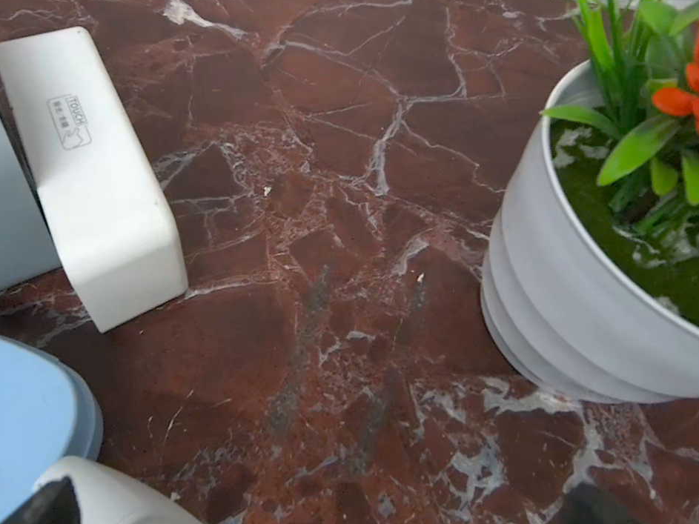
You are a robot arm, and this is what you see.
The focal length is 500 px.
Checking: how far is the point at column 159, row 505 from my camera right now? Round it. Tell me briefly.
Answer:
Around 17cm.
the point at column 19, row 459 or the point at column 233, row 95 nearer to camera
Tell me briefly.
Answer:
That's the point at column 19, row 459.
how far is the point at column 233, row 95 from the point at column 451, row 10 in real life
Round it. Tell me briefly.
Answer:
Estimated: 20cm.
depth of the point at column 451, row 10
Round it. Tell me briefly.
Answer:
It's about 40cm away.
